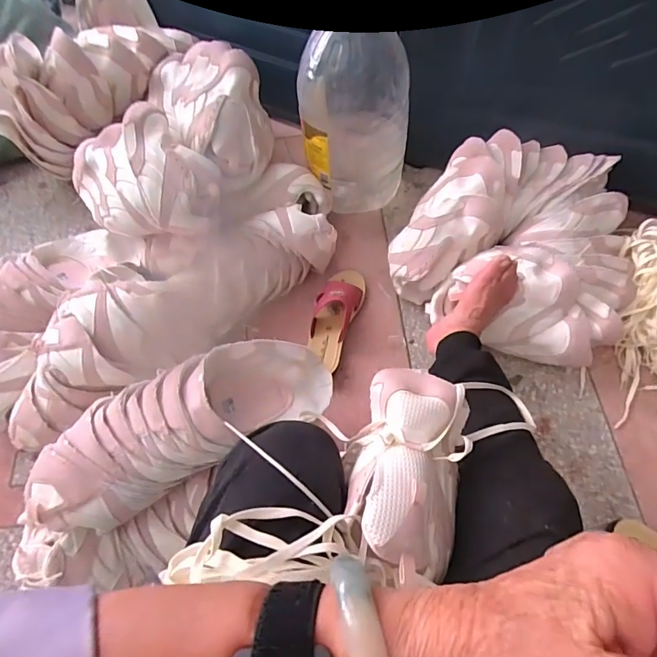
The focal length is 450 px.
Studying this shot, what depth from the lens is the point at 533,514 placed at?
1.323 feet

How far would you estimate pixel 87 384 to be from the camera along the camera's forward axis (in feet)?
2.19

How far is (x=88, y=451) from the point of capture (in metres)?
0.55

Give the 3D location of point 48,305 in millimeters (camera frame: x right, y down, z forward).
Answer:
(-491, -41, 786)

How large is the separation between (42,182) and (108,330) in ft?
2.11

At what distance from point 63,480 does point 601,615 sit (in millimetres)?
575

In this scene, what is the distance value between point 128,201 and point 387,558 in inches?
26.89

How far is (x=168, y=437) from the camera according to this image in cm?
55.3

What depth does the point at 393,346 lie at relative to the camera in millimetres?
846

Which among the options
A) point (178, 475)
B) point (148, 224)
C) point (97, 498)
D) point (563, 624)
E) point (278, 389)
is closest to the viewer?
point (563, 624)

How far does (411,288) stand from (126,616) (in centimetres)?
71.4

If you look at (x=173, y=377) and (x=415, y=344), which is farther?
(x=415, y=344)

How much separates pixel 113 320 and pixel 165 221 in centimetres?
19.0

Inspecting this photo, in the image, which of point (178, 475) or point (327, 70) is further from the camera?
point (327, 70)

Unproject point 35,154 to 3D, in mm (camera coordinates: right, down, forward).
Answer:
(-613, -364, 939)

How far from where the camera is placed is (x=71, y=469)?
1.769ft

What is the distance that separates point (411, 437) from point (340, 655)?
29.8 centimetres

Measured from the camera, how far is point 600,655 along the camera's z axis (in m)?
0.12

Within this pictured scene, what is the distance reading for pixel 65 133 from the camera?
0.91m

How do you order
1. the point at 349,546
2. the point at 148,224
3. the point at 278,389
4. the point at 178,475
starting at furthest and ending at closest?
the point at 148,224 > the point at 278,389 > the point at 178,475 > the point at 349,546

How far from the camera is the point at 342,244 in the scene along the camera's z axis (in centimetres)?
95.8

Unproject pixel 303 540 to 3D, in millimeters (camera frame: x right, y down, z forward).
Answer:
(-21, 174, 369)
